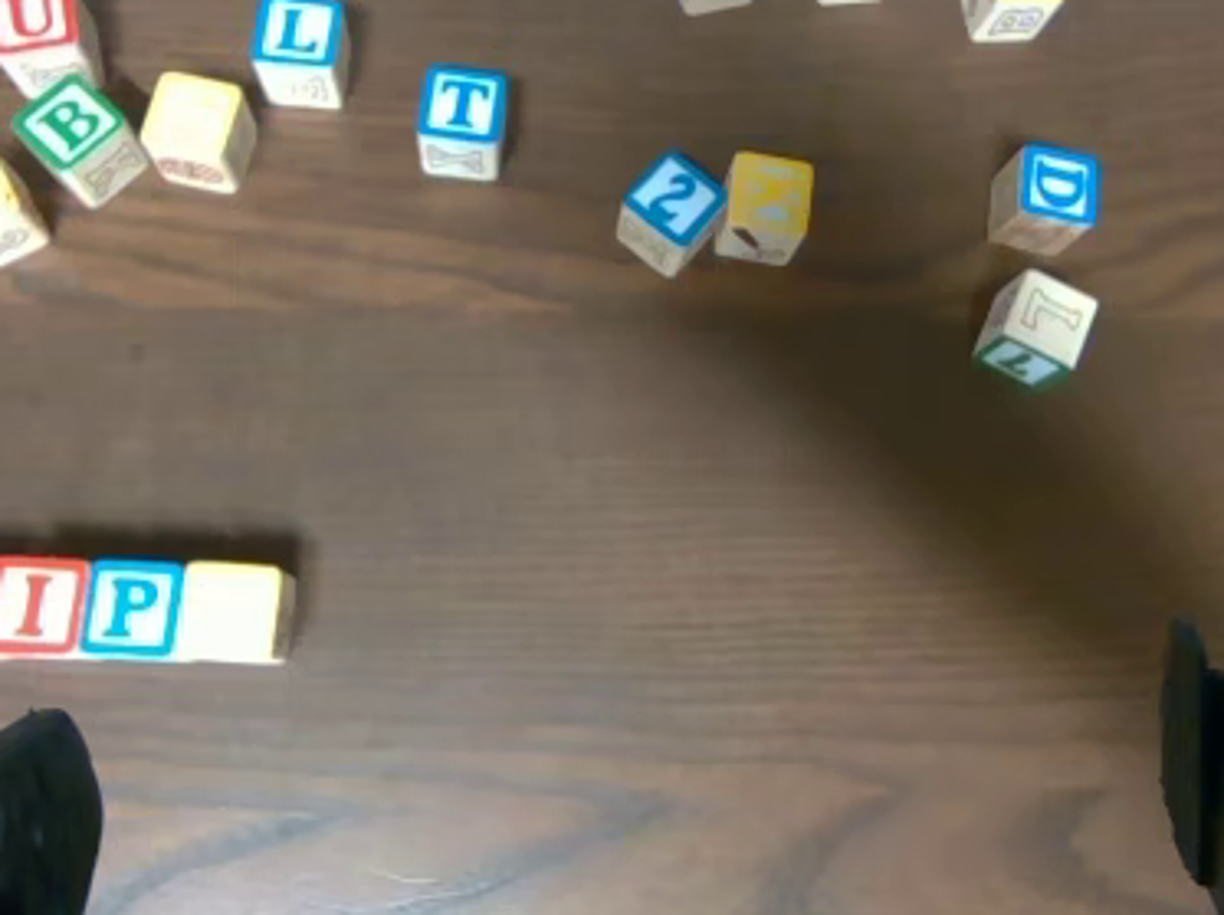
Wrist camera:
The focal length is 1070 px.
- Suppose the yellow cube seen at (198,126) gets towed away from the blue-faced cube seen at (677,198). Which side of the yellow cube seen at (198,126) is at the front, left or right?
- left
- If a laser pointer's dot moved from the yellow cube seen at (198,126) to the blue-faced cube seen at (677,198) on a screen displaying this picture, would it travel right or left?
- right
